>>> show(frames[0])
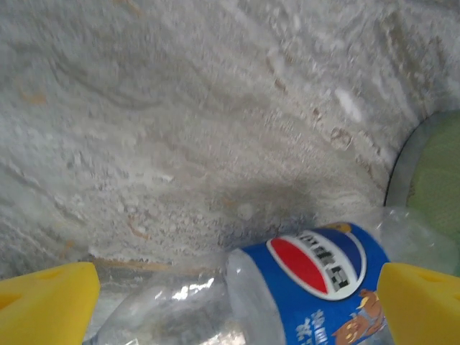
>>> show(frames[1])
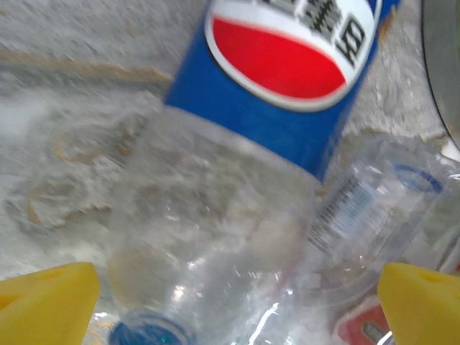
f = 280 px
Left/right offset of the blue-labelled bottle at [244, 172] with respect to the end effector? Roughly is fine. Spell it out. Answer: three millimetres to the right
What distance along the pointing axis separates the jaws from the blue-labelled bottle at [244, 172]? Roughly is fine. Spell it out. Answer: forty-eight millimetres
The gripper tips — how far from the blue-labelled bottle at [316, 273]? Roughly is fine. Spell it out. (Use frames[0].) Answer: fifty-eight millimetres
